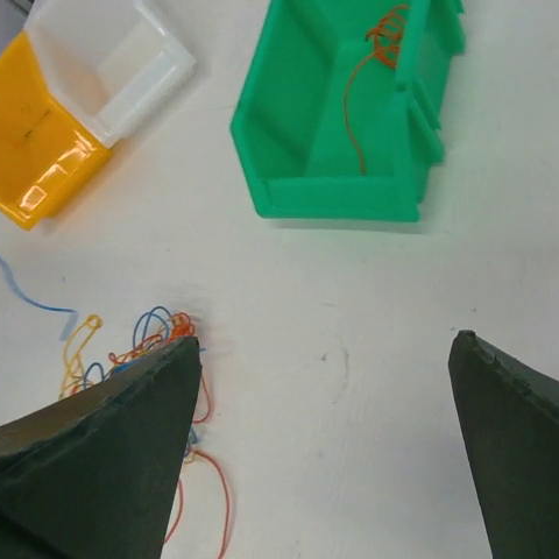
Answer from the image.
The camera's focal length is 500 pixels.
Prompt: In which direction and by how much should the end effector translate sideways to align with the green tray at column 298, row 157?
Response: Maybe 2.2 cm to the left.

Prompt: What forward advance puts the fingertips level with the green tray?
Response: Around 23.3 cm forward.

